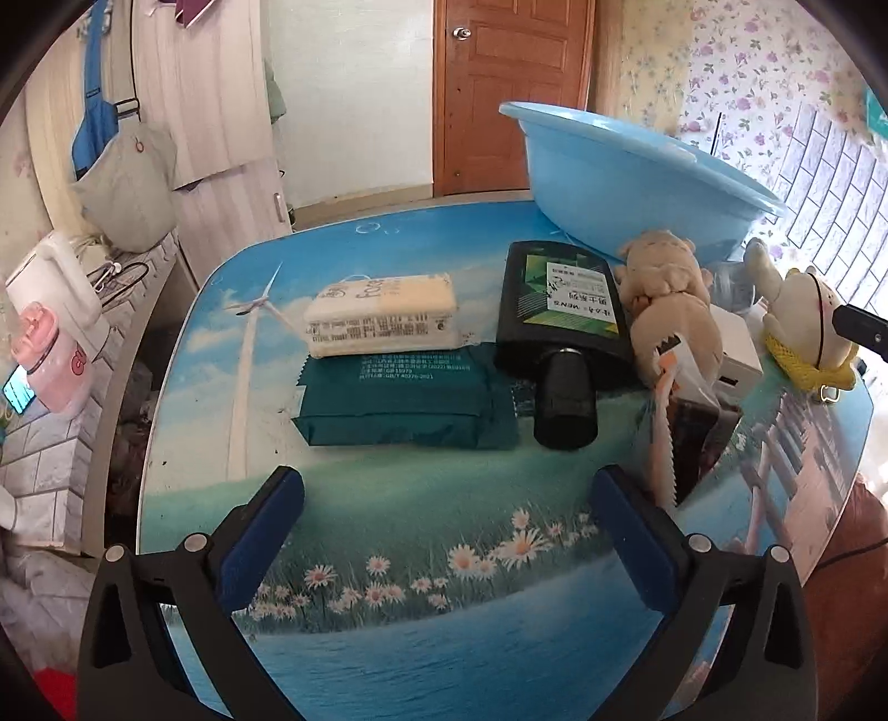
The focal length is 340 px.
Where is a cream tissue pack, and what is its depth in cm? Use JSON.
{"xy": [383, 319], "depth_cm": 13.1}
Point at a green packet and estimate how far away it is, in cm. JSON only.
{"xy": [400, 400], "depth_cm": 12.5}
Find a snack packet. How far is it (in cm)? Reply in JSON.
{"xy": [675, 422], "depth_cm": 8.4}
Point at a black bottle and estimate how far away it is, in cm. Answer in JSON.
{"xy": [561, 328], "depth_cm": 13.3}
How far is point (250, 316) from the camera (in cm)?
18.1
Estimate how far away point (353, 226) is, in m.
0.255
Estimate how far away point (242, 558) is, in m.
0.064
